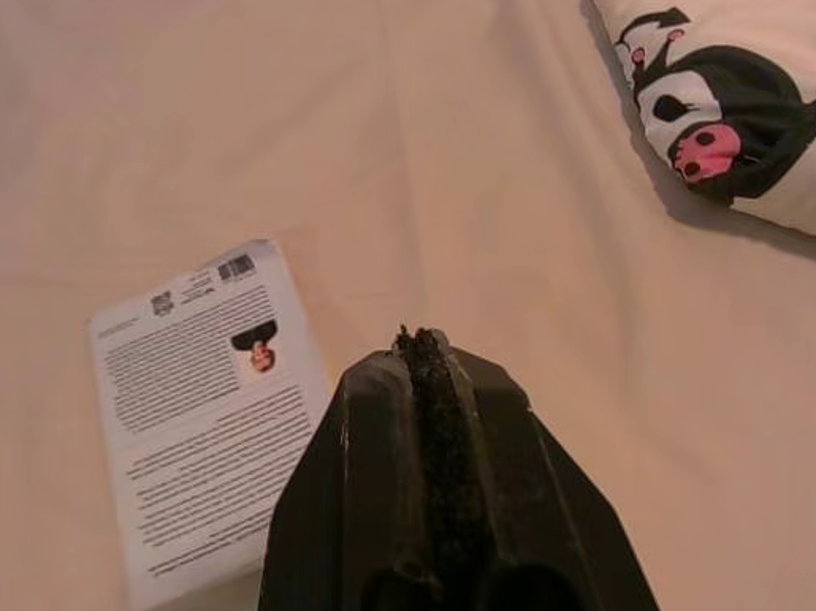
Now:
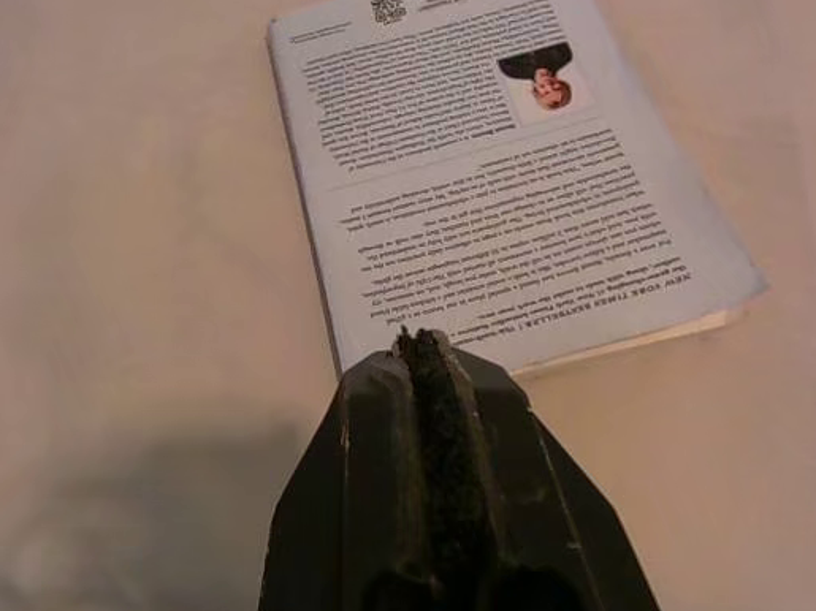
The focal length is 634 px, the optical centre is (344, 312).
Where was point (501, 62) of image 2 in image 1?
[233, 339]
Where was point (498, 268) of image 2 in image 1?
[223, 498]
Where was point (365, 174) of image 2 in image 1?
[143, 436]
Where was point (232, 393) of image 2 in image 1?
[55, 609]
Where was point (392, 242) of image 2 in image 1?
[159, 485]
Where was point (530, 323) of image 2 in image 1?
[240, 538]
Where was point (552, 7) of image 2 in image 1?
[266, 292]
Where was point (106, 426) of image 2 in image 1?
out of view
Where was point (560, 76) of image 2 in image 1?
[269, 346]
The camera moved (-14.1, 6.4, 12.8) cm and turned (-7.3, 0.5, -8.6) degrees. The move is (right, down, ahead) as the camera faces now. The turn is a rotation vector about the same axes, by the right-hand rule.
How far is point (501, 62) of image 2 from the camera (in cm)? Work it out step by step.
Match in image 1: (233, 339)
Lens distortion: small
Corrected for the turn = (233, 339) rotated by (7.3, -0.5, 8.6) degrees = (230, 241)
Parallax in x = 230 - 501 = -271 px
Pixels from centre = 230 - 344 = -114 px
Depth = (focal length * move right - pixels from centre * move ahead) / parallax = (634 * (-14.1) - (-114) * 12.8) / (-271) = (-8939.4 - (-1459.2)) / (-271) = -7480.2 / (-271) = 27.6 cm
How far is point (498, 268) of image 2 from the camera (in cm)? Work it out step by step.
Match in image 1: (223, 498)
Lens distortion: small
Corrected for the turn = (223, 498) rotated by (7.3, -0.5, 8.6) degrees = (201, 394)
Parallax in x = 201 - 498 = -297 px
Pixels from centre = 201 - 344 = -143 px
Depth = (focal length * move right - pixels from centre * move ahead) / parallax = (634 * (-14.1) - (-143) * 12.8) / (-297) = (-8939.4 - (-1830.4)) / (-297) = -7109 / (-297) = 23.9 cm
